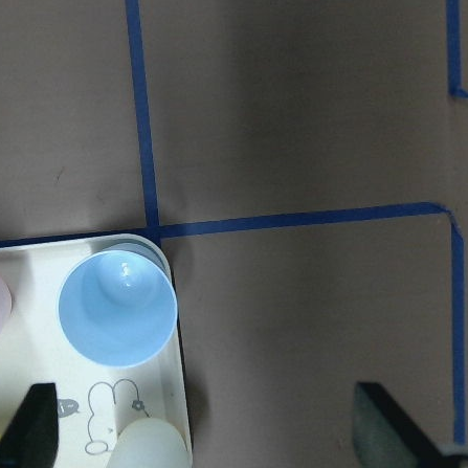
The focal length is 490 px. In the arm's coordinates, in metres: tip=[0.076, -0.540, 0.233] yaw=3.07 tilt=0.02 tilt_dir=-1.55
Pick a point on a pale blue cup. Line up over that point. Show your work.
Pale blue cup: at (117, 297)
Going straight down, the gripper lands at: (190, 264)
Offset right in the picture ≈ -0.058 m
Offset up in the picture ≈ -0.026 m
Picture right, in the arm's axes = (cos(yaw), sin(yaw)) = (cos(3.07), sin(3.07)) = (-0.997, 0.072)
Picture up, in the arm's axes = (-sin(yaw), cos(yaw)) = (-0.072, -0.997)
Move = offset right × picture right + offset up × picture up = -0.058 × (-0.997, 0.072) + (-0.026) × (-0.072, -0.997) = (0.060, 0.022) m
Goal = tip + move = (0.076, -0.540) + (0.060, 0.022) = (0.136, -0.518) m
Distance to move = √(0.060² + 0.022²) = 0.064 m
Lined up already (within 0.02 m)? 0.064 ≥ 0.02, so no
